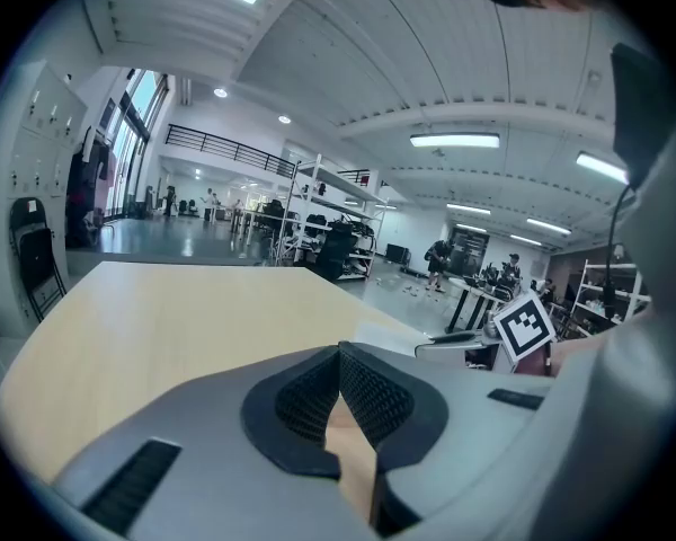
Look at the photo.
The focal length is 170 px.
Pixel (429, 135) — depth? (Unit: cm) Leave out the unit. 162.3
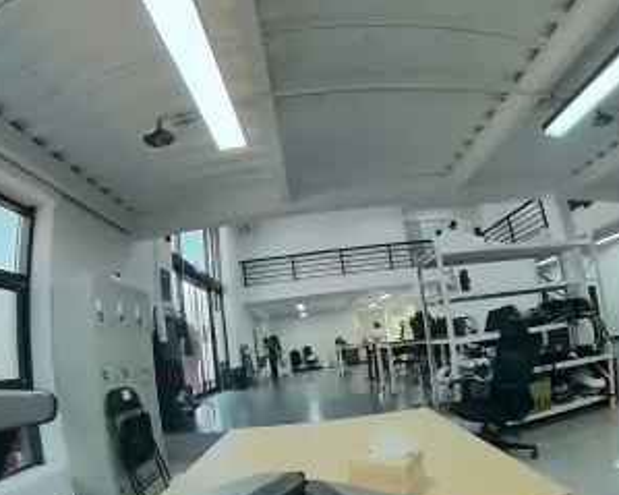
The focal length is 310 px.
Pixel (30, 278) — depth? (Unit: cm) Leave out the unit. 204.9
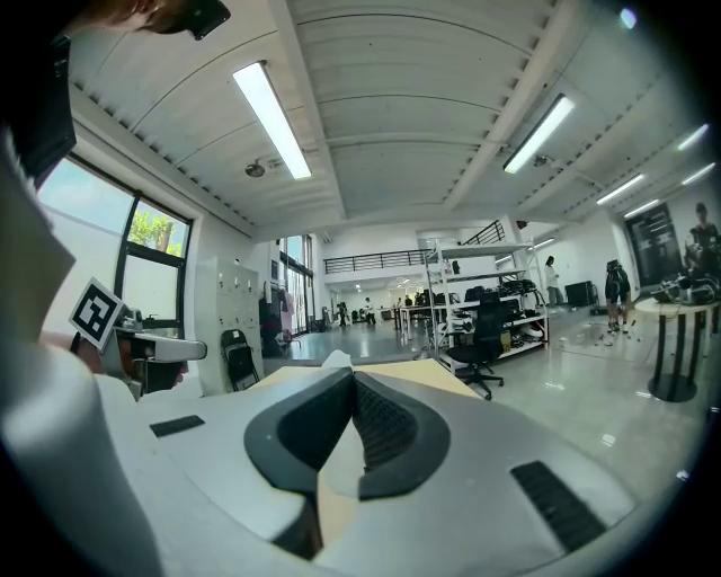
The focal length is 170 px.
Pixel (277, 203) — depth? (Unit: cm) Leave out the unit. 236.1
